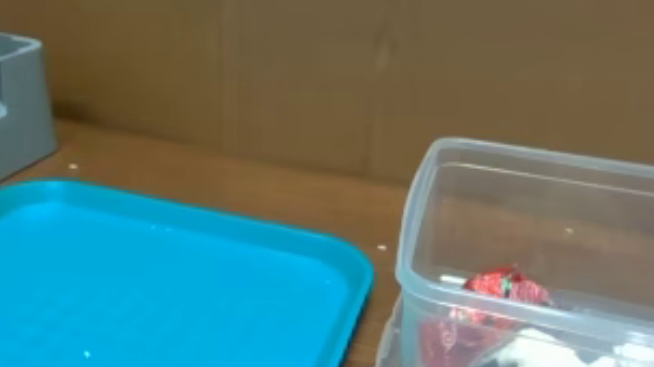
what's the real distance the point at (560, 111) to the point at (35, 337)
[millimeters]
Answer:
429 mm.
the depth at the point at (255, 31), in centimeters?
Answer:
63.0 cm.
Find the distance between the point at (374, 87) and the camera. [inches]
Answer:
24.3 in.
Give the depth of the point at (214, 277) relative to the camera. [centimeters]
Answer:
46.8 cm.
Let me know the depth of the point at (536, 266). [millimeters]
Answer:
465 mm.
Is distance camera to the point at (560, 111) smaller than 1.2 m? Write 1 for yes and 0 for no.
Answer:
1
